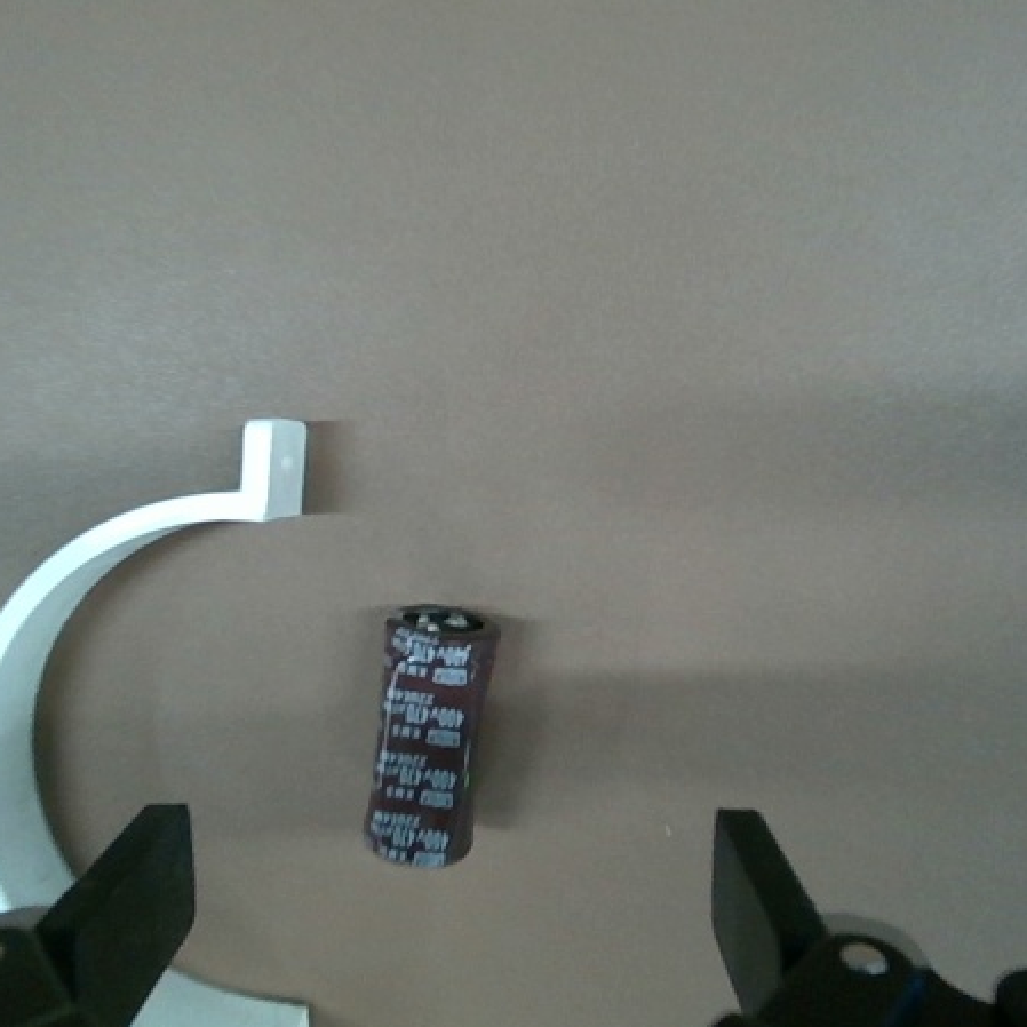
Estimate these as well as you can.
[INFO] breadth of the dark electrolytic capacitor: 2.4 centimeters
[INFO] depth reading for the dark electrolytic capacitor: 21.8 centimeters
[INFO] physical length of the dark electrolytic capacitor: 6.5 centimeters
